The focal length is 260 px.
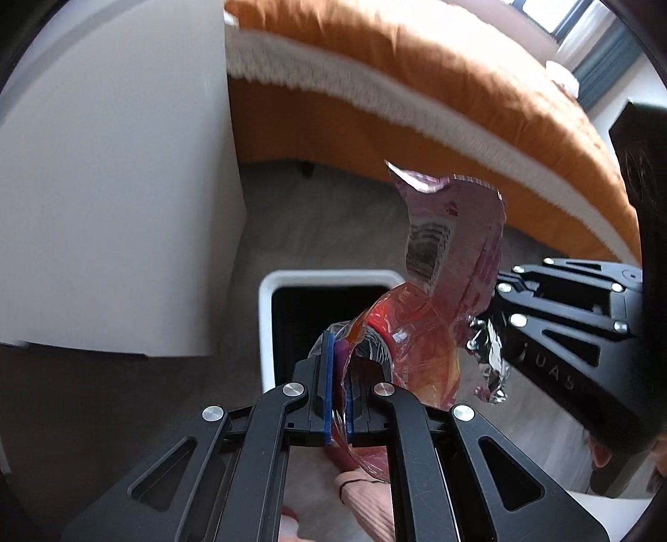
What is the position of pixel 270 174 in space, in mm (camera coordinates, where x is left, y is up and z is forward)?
(191, 320, 719)

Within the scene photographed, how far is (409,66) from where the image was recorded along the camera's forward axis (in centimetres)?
29.3

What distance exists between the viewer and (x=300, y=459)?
52.2cm

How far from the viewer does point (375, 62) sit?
29.3 centimetres

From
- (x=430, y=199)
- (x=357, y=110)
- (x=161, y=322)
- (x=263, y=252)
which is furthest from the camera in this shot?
(x=263, y=252)

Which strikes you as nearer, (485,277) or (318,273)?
(485,277)

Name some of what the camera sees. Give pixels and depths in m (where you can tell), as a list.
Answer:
- white cabinet (125, 188): 0.131 m
- orange wrapper (411, 355): 0.107 m
- pink sock (367, 500)
- trash bin (267, 317): 0.324 m

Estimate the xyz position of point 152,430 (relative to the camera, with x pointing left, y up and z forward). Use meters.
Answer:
(0.472, -0.394, 0.457)

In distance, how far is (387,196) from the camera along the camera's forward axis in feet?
2.55

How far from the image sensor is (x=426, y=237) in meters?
0.09

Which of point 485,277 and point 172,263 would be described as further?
point 172,263

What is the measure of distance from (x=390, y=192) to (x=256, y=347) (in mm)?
612

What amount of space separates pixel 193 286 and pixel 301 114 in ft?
1.19

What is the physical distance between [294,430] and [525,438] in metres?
1.12

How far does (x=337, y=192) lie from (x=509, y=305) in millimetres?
706

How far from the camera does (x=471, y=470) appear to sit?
0.136ft

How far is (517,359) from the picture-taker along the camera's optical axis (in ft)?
0.26

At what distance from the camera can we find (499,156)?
0.42 m
